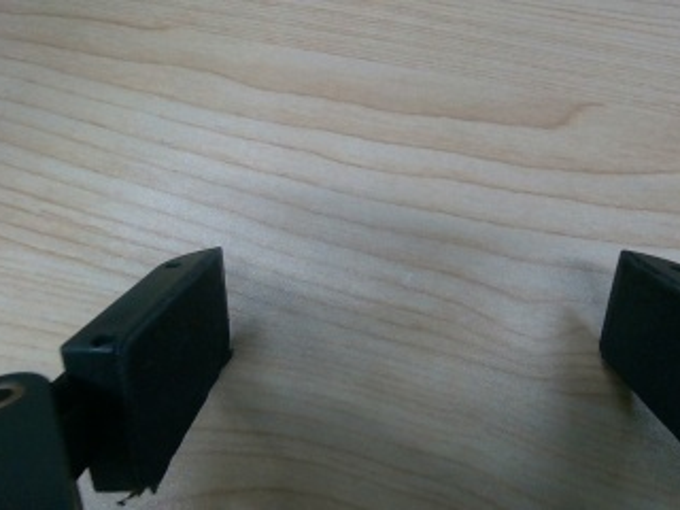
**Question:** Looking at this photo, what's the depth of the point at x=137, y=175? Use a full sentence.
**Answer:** Relative to the camera, the point at x=137, y=175 sits at a depth of 12.7 centimeters.

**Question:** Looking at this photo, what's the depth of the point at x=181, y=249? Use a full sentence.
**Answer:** Relative to the camera, the point at x=181, y=249 sits at a depth of 11.6 centimeters.

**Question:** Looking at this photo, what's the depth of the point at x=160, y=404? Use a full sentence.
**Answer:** Relative to the camera, the point at x=160, y=404 sits at a depth of 6.8 centimeters.

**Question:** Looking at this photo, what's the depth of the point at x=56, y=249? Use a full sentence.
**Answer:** Relative to the camera, the point at x=56, y=249 sits at a depth of 11.8 centimeters.

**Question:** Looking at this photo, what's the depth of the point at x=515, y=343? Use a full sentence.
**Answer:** Relative to the camera, the point at x=515, y=343 sits at a depth of 9.9 centimeters.

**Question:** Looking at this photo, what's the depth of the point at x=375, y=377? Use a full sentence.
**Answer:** Relative to the camera, the point at x=375, y=377 sits at a depth of 9.8 centimeters.

